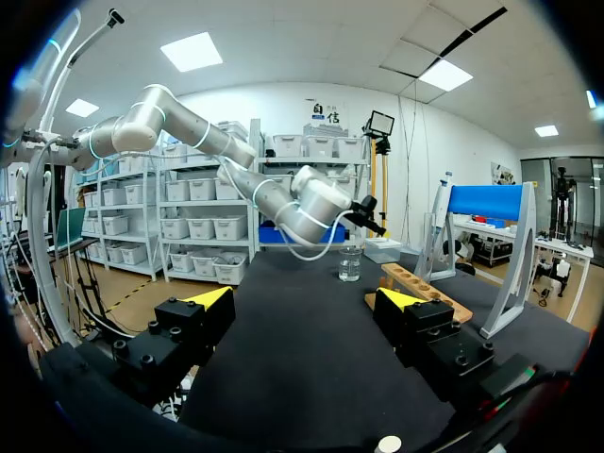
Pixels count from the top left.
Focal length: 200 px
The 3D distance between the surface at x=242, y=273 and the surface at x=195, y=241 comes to 2.0 ft.
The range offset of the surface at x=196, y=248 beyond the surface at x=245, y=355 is 6.7 ft.
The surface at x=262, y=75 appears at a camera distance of 6.9 ft.
